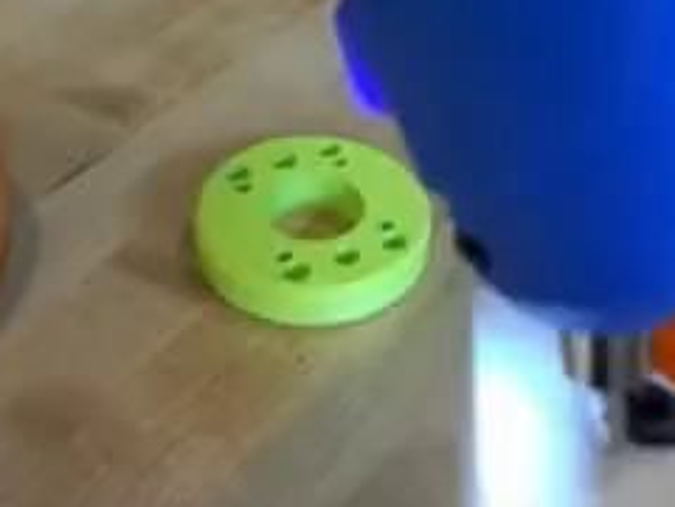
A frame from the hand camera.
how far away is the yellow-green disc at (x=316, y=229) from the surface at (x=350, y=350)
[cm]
~5.5 centimetres

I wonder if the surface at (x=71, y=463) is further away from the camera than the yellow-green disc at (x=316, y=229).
No

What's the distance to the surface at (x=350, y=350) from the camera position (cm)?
~35.9 centimetres

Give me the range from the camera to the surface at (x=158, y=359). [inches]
~14.0 inches

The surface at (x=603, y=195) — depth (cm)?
~10.2 centimetres

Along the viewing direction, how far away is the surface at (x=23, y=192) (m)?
~0.416 metres

